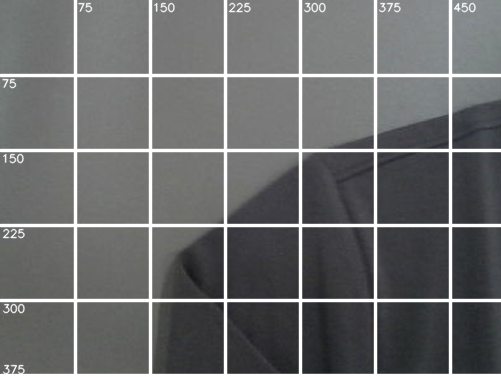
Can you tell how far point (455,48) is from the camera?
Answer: 314 millimetres
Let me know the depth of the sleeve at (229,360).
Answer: 230 millimetres
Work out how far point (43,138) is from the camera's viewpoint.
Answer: 279 millimetres
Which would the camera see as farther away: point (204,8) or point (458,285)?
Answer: point (204,8)
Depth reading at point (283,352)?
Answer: 241 millimetres
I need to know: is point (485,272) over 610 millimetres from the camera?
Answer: no
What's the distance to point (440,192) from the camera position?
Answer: 275 millimetres
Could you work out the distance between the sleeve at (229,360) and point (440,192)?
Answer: 126 millimetres
